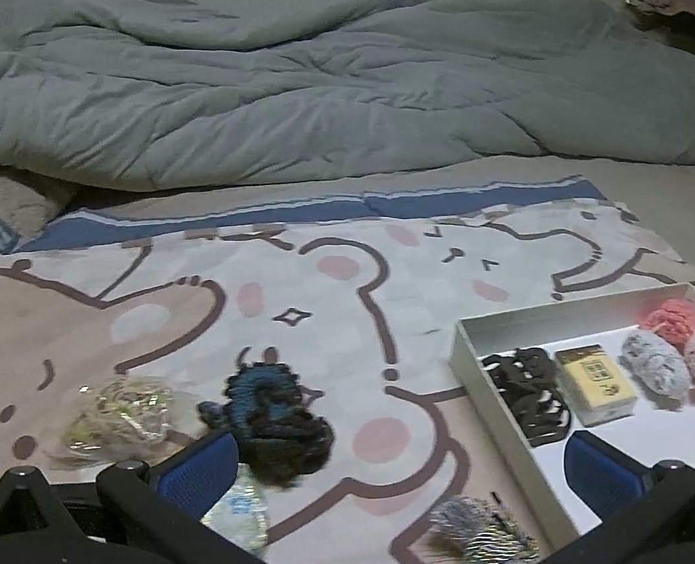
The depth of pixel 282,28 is 0.956 m.
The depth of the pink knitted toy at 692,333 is 0.427 m.
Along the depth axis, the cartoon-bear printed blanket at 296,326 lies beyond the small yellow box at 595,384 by 0.086 m.
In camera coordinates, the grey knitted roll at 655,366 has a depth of 0.387 m.
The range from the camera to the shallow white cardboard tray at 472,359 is 0.387 m.
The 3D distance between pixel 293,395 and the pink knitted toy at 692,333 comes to 0.407 m.
